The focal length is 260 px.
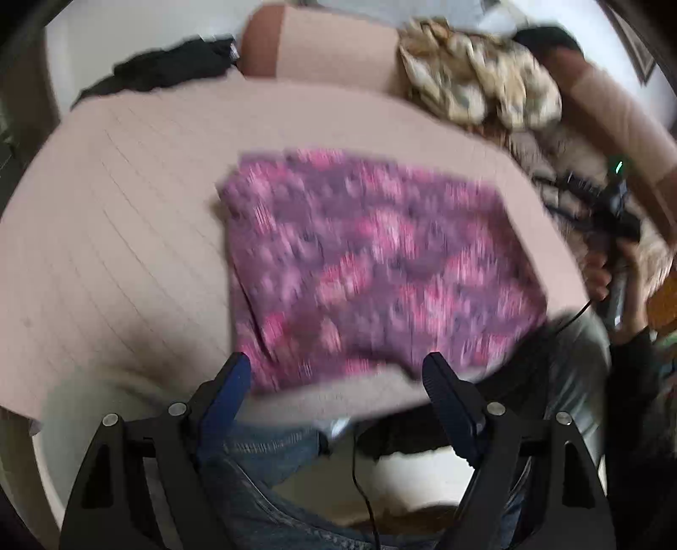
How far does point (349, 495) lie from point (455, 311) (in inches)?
23.24

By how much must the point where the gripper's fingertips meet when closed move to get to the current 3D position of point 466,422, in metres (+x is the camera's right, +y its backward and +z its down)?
(0.041, 0.063, 0.010)

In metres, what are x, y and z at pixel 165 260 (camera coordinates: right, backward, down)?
(-0.174, -0.222, -0.023)

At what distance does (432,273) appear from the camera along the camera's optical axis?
0.27 metres

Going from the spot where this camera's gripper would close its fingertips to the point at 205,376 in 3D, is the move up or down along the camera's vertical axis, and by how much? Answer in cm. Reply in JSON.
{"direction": "down", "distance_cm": 4.5}

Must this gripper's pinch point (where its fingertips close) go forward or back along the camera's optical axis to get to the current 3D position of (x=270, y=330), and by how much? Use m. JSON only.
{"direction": "forward", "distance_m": 0.087}

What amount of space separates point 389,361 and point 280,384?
0.350ft

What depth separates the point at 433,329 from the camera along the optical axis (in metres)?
0.26

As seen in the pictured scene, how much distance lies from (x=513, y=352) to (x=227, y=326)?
0.38m

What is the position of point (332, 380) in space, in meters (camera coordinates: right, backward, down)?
(-0.004, -0.228, 0.090)

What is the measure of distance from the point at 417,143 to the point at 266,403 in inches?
20.09

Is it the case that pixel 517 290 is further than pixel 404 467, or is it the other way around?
pixel 404 467

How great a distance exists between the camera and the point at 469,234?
0.32 m

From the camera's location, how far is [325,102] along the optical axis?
1.510ft

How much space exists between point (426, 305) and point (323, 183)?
171 millimetres

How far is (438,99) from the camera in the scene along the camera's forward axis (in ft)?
1.64

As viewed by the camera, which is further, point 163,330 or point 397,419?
point 397,419

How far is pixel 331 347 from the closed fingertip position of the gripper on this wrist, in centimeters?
10.3

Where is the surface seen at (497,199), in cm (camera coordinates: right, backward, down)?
(28.2, -37.9, -14.6)

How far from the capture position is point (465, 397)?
0.249 feet

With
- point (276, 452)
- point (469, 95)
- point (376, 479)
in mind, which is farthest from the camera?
point (376, 479)

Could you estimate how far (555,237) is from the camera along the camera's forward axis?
45.7 cm

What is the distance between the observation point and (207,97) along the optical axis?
14.88 inches

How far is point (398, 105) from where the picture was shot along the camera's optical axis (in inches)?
21.42

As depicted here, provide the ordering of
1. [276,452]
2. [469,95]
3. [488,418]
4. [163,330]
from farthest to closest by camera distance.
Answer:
[469,95]
[276,452]
[163,330]
[488,418]

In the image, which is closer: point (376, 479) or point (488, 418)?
point (488, 418)

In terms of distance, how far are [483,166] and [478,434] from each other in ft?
2.00
